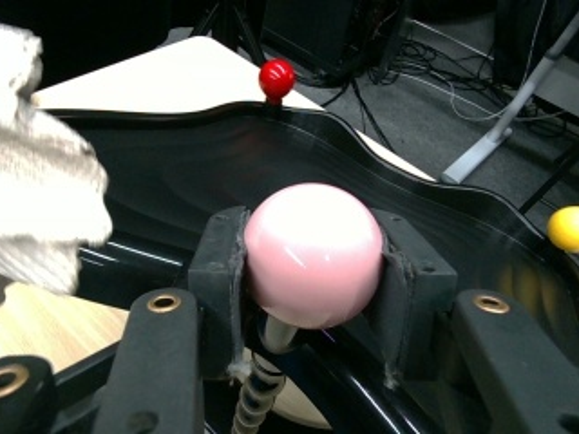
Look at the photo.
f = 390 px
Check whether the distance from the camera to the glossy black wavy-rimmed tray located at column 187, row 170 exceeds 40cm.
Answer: no
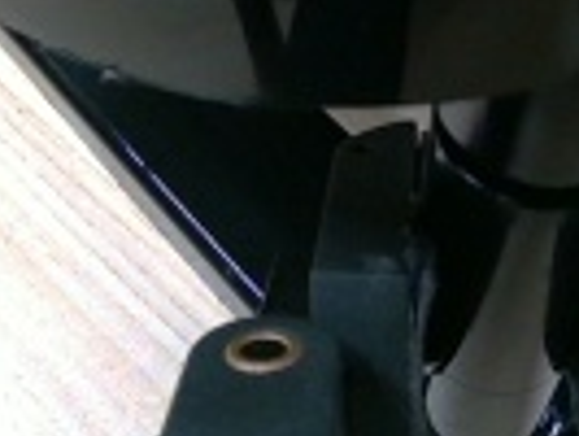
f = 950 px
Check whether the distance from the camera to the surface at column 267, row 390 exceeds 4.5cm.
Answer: yes
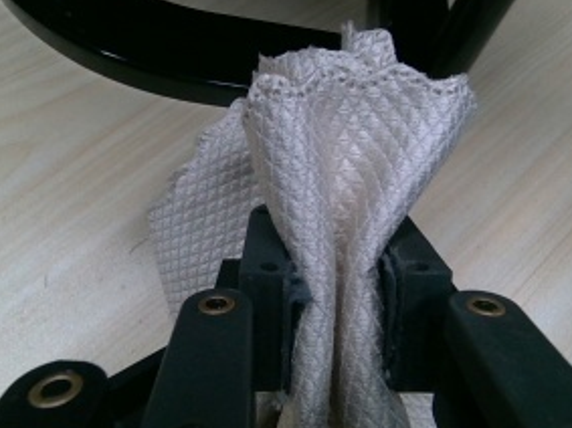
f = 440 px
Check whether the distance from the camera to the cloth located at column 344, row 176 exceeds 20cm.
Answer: no
